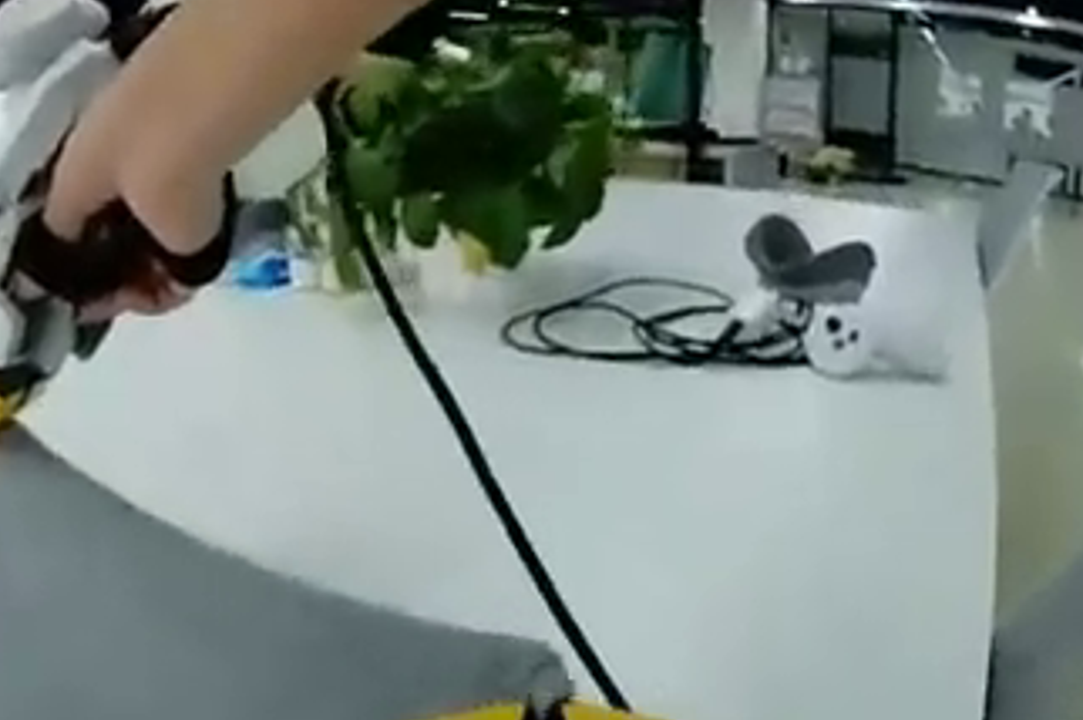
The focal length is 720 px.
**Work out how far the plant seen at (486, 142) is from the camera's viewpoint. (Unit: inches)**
26.8 in

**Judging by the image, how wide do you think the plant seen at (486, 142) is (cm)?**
28.1 cm

